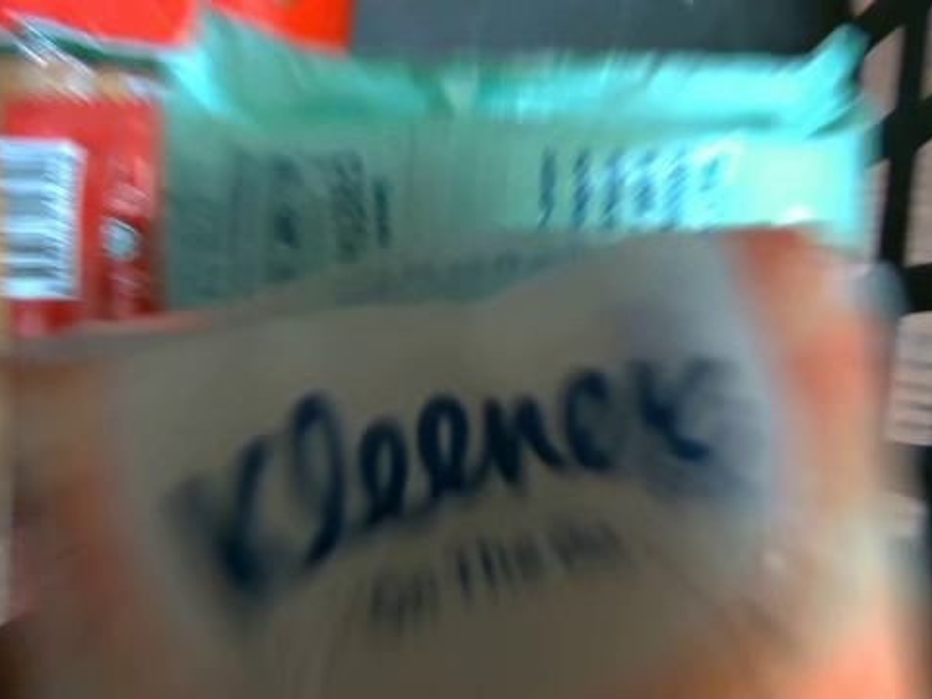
For the fingers to point right at the red package at (76, 146), the wrist-cam view says move up.
The remaining forward travel before the fingers are even with the red package at (76, 146) is six centimetres.
With respect to the gripper tips, the lateral displacement of the red package at (76, 146) is nine centimetres left.
In its own frame, the gripper should go toward the barcode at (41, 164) by ten centimetres left and five centimetres up.
The depth of the barcode is thirteen centimetres.
